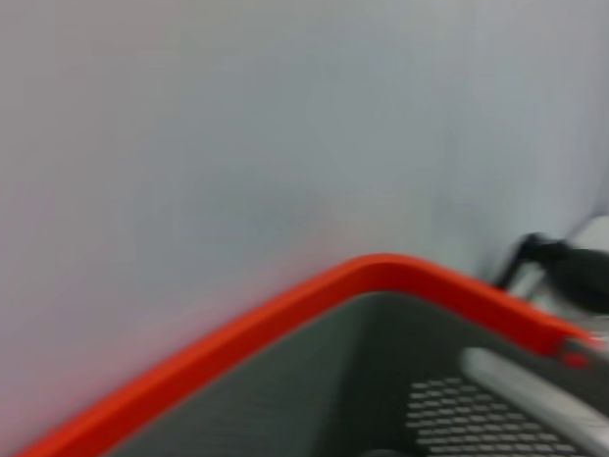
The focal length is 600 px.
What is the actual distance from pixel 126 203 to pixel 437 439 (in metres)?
0.28

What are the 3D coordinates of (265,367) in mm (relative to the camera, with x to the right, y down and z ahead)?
(-21, 76, 325)

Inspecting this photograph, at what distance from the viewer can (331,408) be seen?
15.39 inches

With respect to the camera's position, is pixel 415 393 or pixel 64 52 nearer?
pixel 64 52

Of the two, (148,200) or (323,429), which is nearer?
(148,200)

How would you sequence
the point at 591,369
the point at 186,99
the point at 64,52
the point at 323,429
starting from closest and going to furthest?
the point at 64,52 < the point at 186,99 < the point at 591,369 < the point at 323,429

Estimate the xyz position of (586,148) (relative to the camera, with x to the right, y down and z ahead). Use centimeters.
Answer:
(30.1, -8.5, 64.7)

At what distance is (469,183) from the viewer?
1.579 feet

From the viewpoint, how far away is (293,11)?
10.84 inches

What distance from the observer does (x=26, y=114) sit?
0.690ft

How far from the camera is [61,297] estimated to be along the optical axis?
0.814ft

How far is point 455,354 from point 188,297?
0.17m

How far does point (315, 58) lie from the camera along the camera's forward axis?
11.69 inches

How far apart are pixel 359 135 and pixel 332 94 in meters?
0.04

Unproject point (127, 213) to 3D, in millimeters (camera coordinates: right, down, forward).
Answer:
(-75, -6, 255)

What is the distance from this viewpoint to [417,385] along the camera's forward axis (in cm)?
39.9

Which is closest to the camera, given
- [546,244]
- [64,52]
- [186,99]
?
[64,52]

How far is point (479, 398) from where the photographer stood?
376 mm

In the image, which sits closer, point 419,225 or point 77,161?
point 77,161

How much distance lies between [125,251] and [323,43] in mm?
139

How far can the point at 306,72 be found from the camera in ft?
0.97

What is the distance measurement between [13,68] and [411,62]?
229mm

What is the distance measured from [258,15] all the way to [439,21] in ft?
0.48
